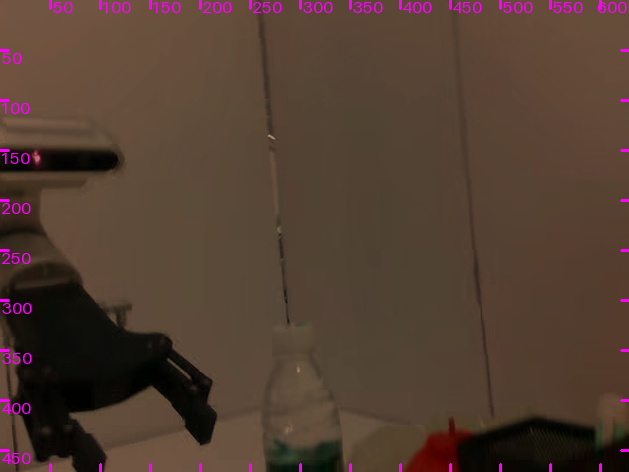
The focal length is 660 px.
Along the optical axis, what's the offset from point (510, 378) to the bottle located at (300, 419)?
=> -211 millimeters.
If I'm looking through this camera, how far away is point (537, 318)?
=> It's 663 millimeters away.
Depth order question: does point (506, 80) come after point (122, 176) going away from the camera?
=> No.
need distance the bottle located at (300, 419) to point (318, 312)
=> Estimated: 525 millimeters.
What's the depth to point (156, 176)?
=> It's 983 millimeters away.
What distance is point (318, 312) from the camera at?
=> Depth: 1010 millimeters.
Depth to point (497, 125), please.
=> It's 695 millimeters away.
